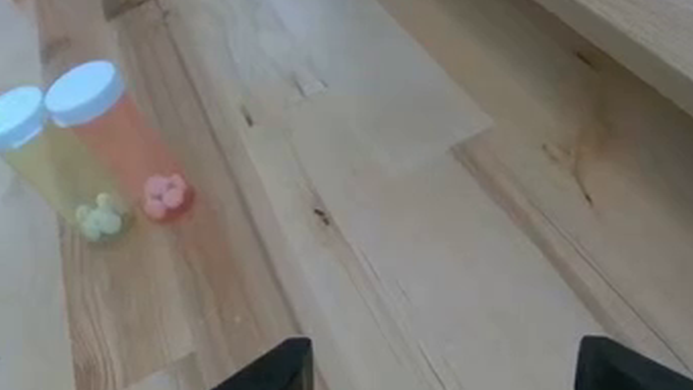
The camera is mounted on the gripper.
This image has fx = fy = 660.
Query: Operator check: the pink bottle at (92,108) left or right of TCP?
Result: Left.
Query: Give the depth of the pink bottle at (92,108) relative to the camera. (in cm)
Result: Maybe 22.0 centimetres.
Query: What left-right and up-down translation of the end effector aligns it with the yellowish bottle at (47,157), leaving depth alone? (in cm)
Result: Shift it 13.5 centimetres left and 0.4 centimetres up.
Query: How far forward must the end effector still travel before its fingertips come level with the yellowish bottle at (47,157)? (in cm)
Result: Roughly 13.9 centimetres ahead of the tips.
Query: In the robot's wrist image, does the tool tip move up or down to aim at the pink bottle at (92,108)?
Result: Up, toward the pink bottle at (92,108).
